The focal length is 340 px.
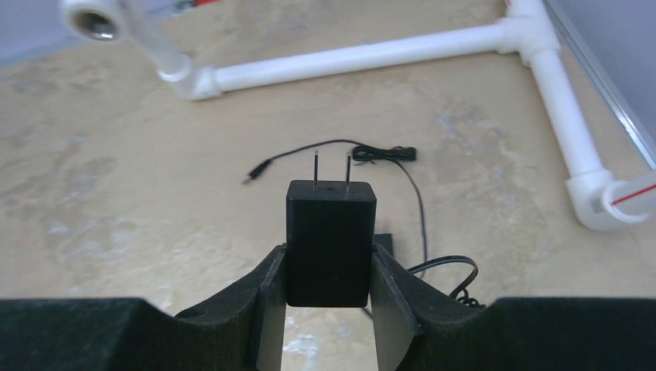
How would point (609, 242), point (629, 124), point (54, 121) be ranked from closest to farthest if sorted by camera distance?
point (609, 242)
point (629, 124)
point (54, 121)

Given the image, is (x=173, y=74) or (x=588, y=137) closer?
(x=588, y=137)

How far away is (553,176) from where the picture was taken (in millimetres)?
314

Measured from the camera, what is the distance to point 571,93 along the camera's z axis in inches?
12.11

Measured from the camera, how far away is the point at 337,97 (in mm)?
362

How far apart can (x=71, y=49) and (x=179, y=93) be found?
7.71 inches

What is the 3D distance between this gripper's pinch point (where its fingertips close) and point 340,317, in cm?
16.9

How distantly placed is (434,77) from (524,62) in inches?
3.61

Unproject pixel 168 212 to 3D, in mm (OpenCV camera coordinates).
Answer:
(-168, 23, 339)

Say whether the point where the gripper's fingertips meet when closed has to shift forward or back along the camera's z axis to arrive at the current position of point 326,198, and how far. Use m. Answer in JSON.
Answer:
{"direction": "back", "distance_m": 0.022}

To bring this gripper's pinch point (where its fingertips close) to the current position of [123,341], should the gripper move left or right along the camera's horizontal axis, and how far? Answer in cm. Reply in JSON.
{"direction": "left", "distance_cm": 2.0}

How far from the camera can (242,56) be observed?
390 mm

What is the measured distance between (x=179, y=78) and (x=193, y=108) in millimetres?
47

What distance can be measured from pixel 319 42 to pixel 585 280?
35.6 centimetres

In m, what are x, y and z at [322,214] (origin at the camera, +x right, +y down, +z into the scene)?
(-0.004, 0.009, 0.125)

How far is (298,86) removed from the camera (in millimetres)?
371

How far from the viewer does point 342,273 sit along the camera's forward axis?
131mm

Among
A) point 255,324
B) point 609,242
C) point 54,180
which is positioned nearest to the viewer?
point 255,324

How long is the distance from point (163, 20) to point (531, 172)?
1.518ft

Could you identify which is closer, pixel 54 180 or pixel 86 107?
pixel 54 180

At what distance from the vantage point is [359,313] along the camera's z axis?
293mm

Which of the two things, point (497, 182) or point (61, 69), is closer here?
point (497, 182)

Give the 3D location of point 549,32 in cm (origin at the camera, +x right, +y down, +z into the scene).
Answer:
(21.1, -15.5, 32.5)

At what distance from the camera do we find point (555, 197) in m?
0.308

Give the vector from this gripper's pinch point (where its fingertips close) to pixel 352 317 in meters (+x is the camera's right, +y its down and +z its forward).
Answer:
(0.018, 0.085, 0.145)

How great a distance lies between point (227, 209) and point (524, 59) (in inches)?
13.30

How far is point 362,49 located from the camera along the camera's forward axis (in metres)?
0.346
